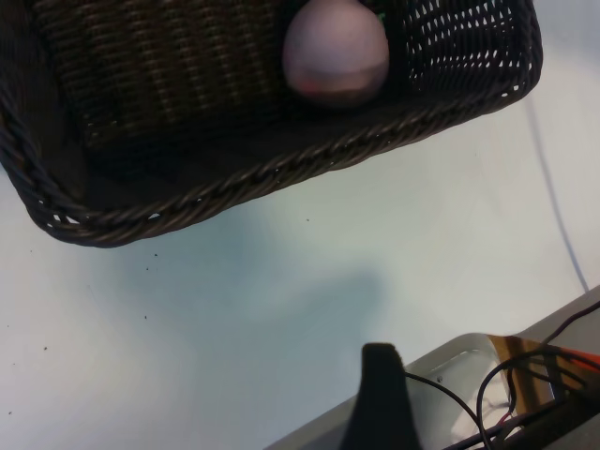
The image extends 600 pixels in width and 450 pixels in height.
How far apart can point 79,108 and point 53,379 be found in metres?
0.160

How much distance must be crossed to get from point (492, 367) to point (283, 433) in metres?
0.194

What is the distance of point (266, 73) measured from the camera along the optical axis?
326 millimetres

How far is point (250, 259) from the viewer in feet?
1.102

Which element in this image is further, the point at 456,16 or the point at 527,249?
the point at 527,249

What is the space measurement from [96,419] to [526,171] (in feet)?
1.255

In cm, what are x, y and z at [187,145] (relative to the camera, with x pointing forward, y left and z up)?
(30.8, 7.5, 4.2)

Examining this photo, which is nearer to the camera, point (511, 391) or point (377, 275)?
point (377, 275)

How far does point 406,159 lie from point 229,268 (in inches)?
6.39

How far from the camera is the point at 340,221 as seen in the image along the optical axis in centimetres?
36.1

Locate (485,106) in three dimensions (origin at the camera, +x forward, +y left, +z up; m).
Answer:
(0.296, -0.109, 0.064)

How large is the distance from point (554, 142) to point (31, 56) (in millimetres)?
412

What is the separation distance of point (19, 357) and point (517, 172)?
1.295ft

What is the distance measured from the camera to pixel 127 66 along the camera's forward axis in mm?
294

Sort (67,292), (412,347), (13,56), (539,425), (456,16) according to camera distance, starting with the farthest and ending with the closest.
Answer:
(539,425) → (412,347) → (456,16) → (67,292) → (13,56)

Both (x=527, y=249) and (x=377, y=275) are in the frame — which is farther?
(x=527, y=249)

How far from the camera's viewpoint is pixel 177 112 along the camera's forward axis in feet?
1.002

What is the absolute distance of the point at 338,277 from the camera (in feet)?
1.184

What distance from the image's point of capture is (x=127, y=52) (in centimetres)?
29.4

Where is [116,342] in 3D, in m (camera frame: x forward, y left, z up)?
(0.303, 0.117, -0.081)

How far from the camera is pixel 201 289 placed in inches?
12.72

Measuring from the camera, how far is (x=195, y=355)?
32.1 centimetres

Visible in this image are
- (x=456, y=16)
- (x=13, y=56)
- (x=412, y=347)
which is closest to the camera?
(x=13, y=56)
